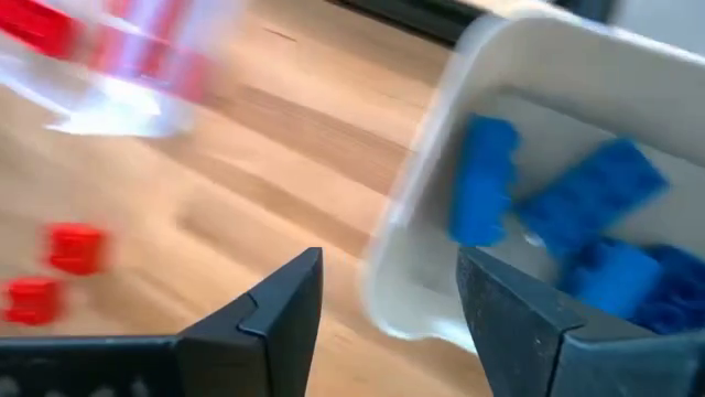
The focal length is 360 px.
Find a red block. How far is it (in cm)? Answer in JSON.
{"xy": [77, 237], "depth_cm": 25.5}
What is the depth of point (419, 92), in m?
0.220
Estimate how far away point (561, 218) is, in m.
0.190
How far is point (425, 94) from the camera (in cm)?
21.9
